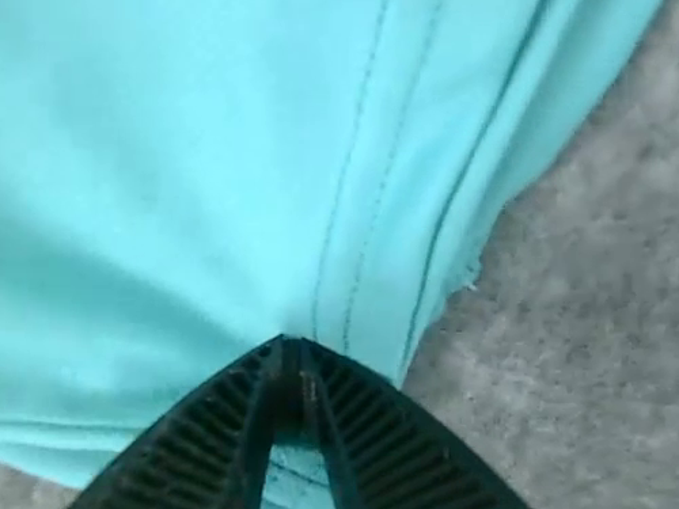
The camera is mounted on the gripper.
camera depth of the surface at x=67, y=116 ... 0.11 meters.
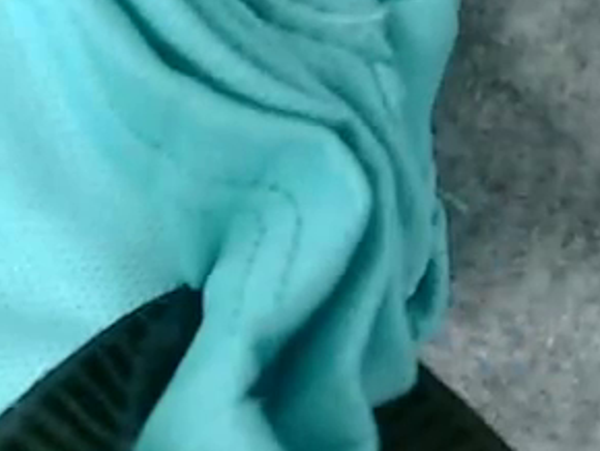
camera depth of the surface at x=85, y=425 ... 0.10 meters.
